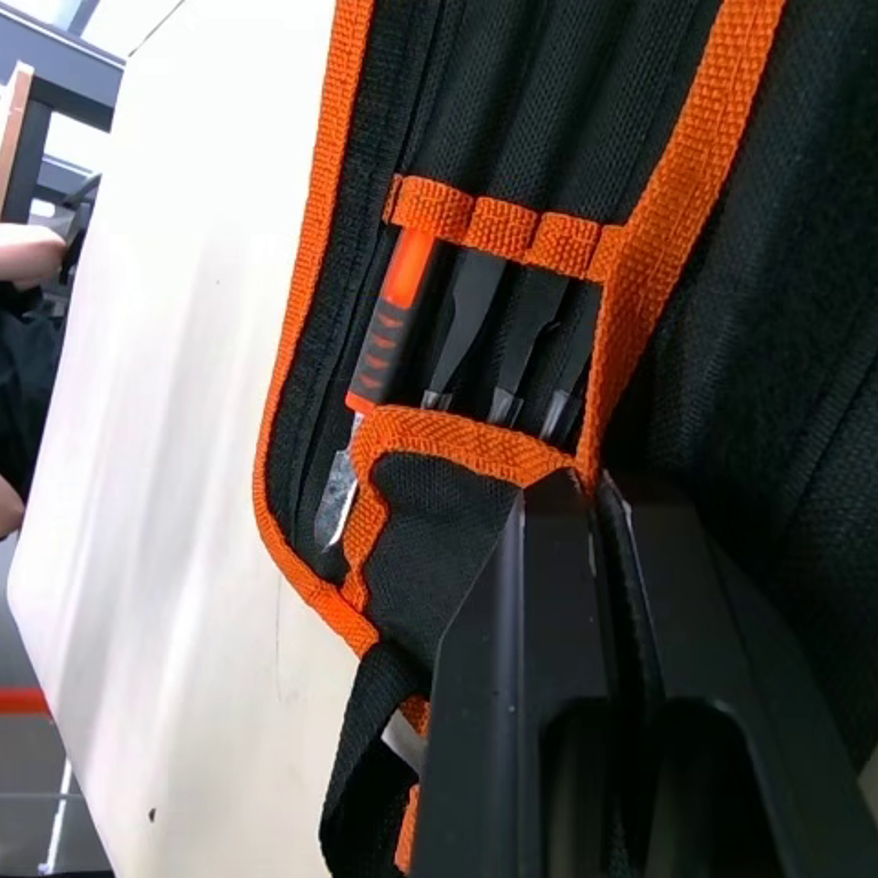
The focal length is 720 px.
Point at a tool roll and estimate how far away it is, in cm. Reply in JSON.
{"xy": [758, 255], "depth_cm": 8.5}
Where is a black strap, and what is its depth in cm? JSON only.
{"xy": [346, 836], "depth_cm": 14.3}
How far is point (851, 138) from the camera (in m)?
0.08
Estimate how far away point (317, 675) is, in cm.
17.3
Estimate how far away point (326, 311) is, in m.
0.16
